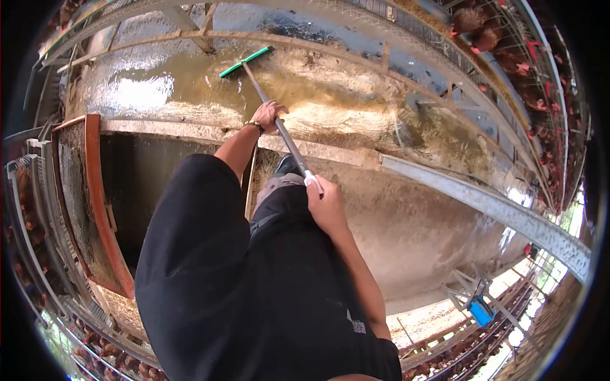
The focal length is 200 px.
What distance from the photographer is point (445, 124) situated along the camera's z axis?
1393 millimetres

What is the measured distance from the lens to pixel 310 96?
1207mm

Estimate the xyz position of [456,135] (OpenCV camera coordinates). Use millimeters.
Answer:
(1593, -495, 1466)

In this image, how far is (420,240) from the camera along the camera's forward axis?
1600 mm

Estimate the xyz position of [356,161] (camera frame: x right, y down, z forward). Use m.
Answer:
(0.340, -0.140, 1.132)

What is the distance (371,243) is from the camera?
158.7 centimetres

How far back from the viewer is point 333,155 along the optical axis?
42.98 inches

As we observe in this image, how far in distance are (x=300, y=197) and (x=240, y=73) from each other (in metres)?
1.048

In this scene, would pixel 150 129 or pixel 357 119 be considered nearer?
pixel 150 129

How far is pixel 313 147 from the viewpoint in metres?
1.064

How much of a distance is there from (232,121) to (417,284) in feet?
8.256

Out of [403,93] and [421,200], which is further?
[421,200]

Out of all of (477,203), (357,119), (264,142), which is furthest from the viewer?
(357,119)

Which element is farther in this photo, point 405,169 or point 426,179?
point 405,169

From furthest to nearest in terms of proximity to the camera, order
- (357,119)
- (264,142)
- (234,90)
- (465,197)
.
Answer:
1. (357,119)
2. (234,90)
3. (264,142)
4. (465,197)

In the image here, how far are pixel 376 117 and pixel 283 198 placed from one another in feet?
3.771

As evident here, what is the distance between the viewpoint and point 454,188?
0.561m

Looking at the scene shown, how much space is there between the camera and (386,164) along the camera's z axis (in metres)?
1.073

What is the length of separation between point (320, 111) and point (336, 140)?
8.84 inches

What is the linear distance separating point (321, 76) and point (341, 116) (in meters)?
0.311

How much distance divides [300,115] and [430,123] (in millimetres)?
1129

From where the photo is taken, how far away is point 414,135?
4.405 ft

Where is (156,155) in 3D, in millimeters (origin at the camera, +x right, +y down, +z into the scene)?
(-1069, -219, 1163)
